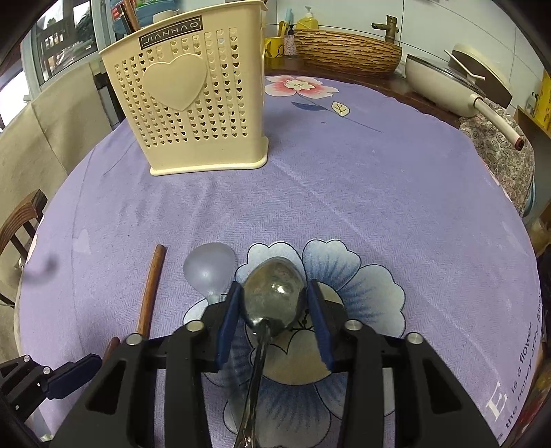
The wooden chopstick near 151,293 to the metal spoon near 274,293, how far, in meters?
About 0.085 meters apart.
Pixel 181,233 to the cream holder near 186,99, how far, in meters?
About 0.109 meters apart.
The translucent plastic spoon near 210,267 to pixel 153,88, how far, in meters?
About 0.153 meters apart.
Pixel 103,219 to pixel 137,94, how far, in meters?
About 0.130 meters apart.
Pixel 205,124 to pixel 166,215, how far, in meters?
About 0.086 meters apart.
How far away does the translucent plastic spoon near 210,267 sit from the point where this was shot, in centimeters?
Somewhere near 13.8 centimeters.
